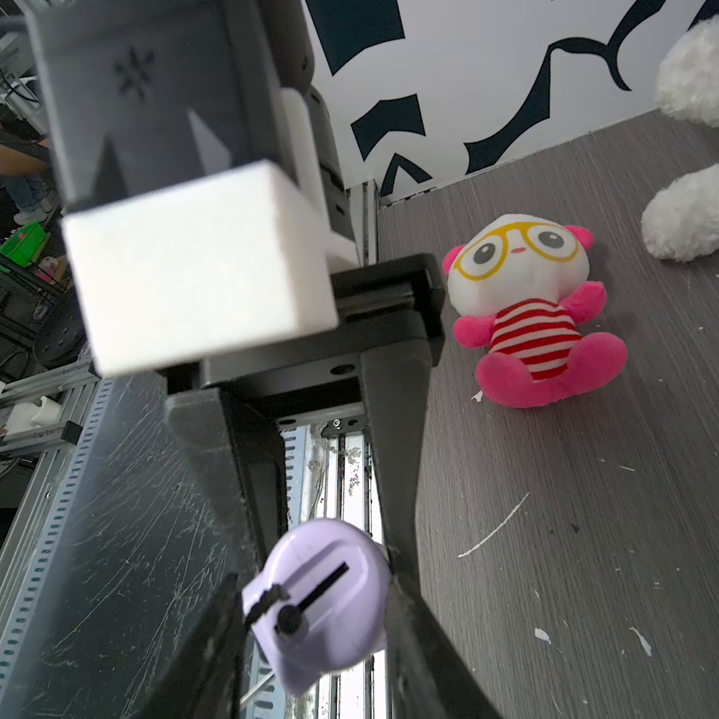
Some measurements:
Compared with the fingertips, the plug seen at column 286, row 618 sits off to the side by 1.0 cm to the left.
